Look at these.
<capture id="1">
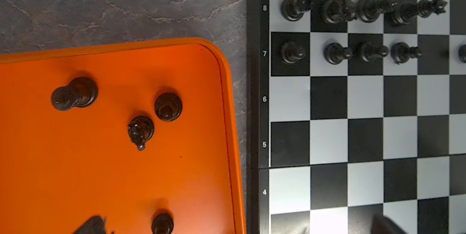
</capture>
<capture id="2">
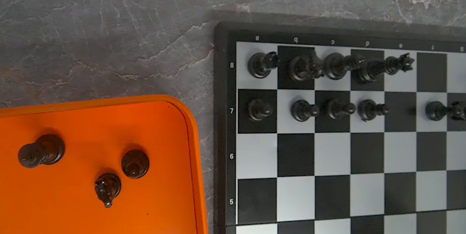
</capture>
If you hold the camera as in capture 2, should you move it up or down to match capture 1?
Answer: down
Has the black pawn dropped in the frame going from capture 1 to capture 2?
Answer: yes
